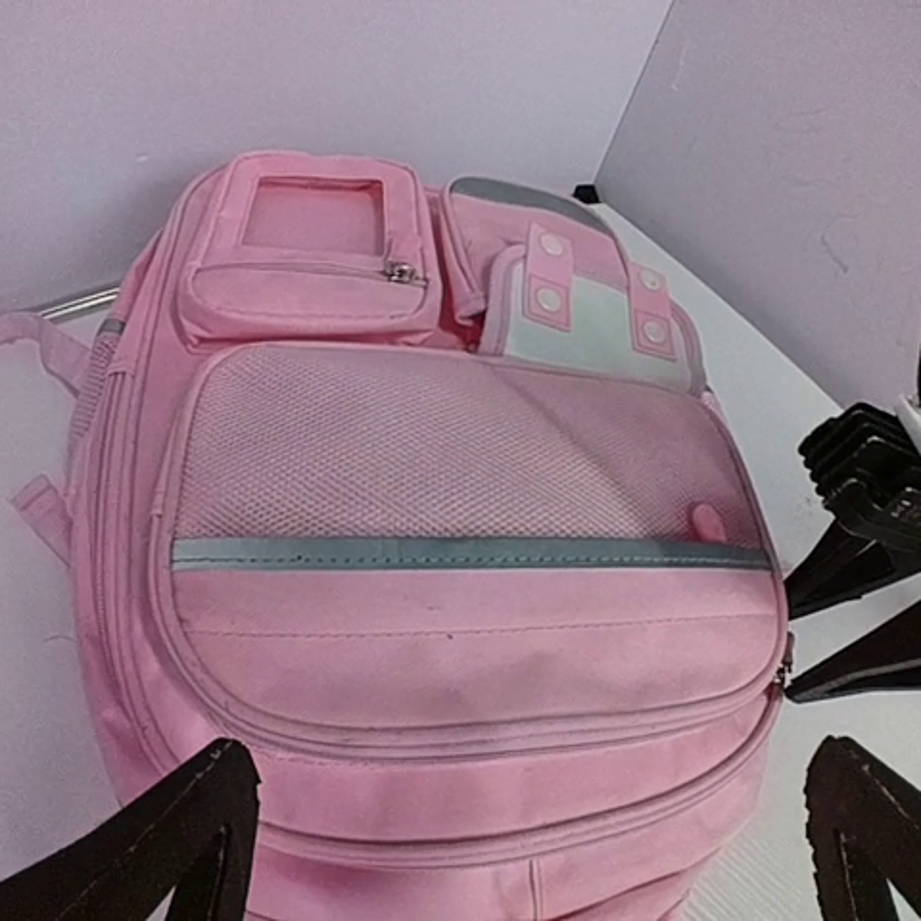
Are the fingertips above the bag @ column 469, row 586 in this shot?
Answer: No.
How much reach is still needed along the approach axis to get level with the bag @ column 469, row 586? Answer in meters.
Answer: Approx. 0.087 meters.
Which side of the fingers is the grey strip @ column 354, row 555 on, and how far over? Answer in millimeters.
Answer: 53 millimeters to the left, roughly.
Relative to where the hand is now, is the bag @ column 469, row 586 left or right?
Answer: Confirmed: left.
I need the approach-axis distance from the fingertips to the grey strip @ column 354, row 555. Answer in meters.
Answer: The grey strip @ column 354, row 555: 0.085 meters.
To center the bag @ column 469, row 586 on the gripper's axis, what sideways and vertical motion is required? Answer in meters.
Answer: Go 0.021 meters to the left and 0.028 meters down.
